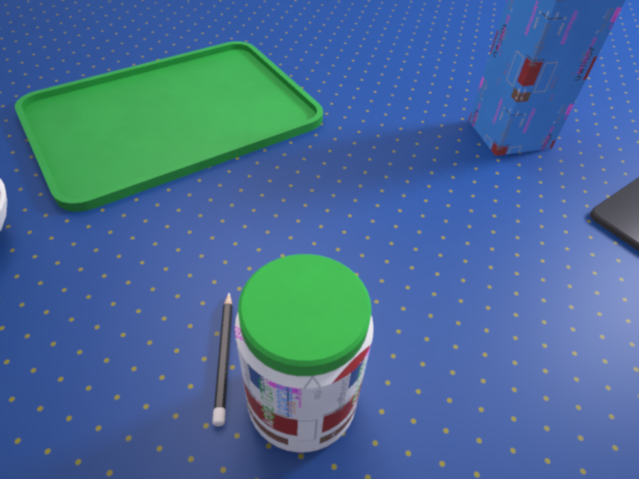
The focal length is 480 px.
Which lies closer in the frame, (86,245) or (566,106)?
(86,245)

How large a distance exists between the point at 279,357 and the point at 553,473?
0.218 meters

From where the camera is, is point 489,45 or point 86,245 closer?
point 86,245

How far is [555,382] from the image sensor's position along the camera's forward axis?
0.365m

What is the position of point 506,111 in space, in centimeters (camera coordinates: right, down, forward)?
(19.8, -13.6, 51.3)

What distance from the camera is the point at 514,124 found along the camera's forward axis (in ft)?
1.691

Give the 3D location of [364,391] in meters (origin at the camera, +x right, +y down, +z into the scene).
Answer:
(0.033, 0.111, 0.354)

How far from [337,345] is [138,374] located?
0.620 ft

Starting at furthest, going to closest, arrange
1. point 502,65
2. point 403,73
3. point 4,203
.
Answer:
point 403,73, point 502,65, point 4,203

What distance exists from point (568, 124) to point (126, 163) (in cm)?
51.9

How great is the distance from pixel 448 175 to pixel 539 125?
11.5 cm

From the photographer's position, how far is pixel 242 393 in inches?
13.76

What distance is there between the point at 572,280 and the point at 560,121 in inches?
7.75

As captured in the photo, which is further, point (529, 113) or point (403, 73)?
point (403, 73)

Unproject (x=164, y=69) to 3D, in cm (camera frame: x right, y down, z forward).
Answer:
(-20.3, -22.3, 63.4)

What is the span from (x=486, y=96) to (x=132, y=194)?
39.7cm

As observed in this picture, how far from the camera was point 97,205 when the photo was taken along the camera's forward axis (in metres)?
0.466

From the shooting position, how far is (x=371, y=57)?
26.98 inches

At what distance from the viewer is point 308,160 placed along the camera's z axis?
52.8 centimetres

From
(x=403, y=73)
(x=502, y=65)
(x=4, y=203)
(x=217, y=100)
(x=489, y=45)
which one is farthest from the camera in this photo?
(x=489, y=45)

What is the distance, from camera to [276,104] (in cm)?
59.2

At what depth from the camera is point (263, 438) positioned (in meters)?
0.329

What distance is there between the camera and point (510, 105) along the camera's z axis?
50.5 cm
